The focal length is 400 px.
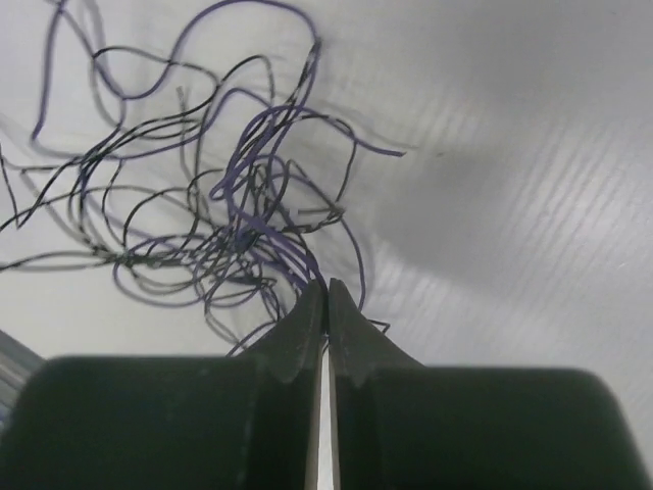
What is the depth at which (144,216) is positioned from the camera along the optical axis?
243 mm

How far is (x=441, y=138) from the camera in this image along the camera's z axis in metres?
0.180

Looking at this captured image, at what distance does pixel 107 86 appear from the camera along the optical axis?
0.228 meters

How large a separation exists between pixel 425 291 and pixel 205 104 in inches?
6.04

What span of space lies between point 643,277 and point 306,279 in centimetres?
15.6

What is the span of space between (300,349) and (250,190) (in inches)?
5.71

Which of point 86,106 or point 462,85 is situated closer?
point 462,85

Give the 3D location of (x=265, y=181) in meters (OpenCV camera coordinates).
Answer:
(-0.034, -0.034, 0.210)

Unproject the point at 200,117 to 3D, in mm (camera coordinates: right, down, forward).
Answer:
(-71, -70, 215)

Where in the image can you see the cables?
(236, 214)

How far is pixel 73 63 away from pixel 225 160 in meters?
0.115

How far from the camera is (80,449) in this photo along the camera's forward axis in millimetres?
28

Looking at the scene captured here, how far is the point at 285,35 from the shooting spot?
0.190 meters

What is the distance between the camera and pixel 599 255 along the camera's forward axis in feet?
0.563

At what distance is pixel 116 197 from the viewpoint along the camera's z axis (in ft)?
0.808

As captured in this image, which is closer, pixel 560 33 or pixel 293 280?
pixel 560 33

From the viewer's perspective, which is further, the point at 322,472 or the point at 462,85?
the point at 322,472

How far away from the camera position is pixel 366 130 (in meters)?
0.189
